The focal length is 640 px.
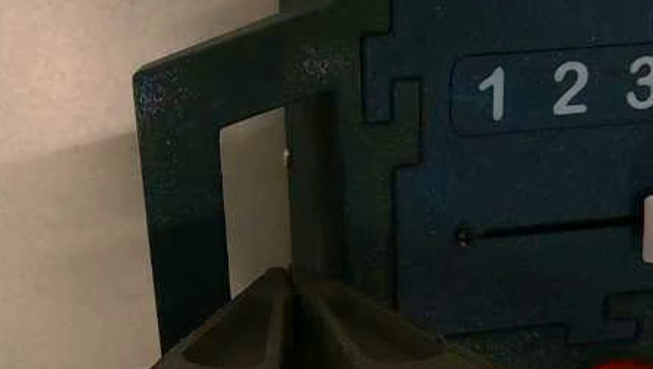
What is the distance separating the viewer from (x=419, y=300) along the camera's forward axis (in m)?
0.121

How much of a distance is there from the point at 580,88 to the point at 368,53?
38mm

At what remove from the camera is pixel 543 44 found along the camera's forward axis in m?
0.113

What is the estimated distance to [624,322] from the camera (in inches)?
5.17

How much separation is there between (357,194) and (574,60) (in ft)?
0.143

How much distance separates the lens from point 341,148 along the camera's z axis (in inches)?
4.36

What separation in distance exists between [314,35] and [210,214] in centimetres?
3.5

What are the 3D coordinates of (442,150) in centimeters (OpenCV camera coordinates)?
(2.0, -0.6, 11.4)

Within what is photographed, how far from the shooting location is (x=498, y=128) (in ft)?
0.378

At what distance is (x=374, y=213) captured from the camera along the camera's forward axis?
11.5 centimetres

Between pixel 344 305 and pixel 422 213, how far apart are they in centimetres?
2.7

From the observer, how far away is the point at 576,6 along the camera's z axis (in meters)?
0.112

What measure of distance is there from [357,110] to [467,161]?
2.2 centimetres

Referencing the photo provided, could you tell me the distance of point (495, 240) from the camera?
4.76 inches

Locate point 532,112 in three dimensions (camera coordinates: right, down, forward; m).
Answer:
(0.035, -0.013, 0.116)

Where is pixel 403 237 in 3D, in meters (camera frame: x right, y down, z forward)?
(0.013, 0.010, 0.117)

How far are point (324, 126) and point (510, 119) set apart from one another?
3.2cm

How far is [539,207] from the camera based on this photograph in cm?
12.1
